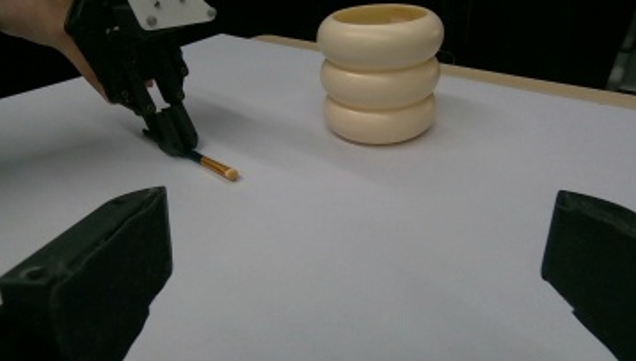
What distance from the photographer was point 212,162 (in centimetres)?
31.6

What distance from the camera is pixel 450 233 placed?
9.41 inches

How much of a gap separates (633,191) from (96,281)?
313mm

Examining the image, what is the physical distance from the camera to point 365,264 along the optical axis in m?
0.225

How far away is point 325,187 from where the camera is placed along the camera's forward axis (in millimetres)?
288

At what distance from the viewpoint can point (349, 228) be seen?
0.250m

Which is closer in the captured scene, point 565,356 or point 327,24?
point 565,356

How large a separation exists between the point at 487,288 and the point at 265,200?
156mm

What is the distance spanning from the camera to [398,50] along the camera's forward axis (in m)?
0.281

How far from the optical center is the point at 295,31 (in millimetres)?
1416

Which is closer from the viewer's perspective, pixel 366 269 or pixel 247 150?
pixel 366 269

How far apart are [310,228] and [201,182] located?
107 millimetres

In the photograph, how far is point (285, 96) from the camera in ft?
1.432

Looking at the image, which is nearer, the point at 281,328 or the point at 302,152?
the point at 281,328

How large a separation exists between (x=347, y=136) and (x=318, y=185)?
0.216 ft

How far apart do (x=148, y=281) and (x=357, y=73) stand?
25.2 cm

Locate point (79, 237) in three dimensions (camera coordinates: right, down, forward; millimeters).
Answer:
(-42, 10, 67)

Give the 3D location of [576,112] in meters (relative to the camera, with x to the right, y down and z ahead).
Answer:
(0.236, -0.062, 0.349)

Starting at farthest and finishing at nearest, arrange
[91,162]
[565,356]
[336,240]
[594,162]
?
1. [91,162]
2. [594,162]
3. [336,240]
4. [565,356]

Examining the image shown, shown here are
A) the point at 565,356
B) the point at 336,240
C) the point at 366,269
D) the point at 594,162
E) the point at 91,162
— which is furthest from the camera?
the point at 91,162

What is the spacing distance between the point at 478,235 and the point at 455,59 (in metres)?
1.679

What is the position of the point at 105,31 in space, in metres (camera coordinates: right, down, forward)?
(-0.154, -0.108, 0.274)

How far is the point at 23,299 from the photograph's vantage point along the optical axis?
2.22 inches
